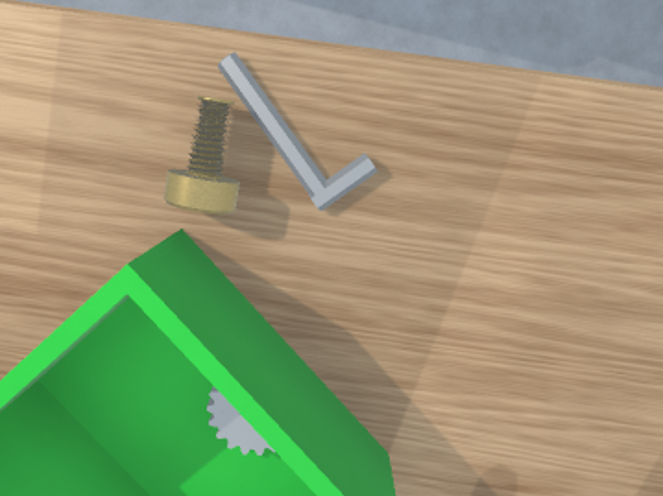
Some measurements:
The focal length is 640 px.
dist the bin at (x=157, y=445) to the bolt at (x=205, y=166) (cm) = 13.7
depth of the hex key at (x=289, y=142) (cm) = 26.9
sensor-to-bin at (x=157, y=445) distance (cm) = 30.0
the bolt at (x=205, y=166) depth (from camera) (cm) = 25.9
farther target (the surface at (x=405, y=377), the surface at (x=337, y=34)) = surface at (x=337, y=34)
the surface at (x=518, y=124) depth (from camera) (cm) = 27.6
